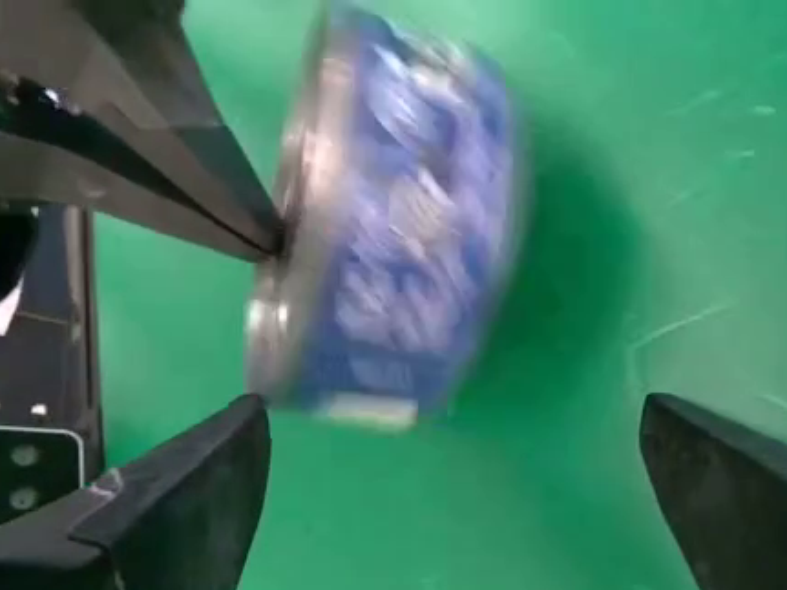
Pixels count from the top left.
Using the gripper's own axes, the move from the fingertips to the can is 16 mm to the left, 32 mm up and 13 mm forward.
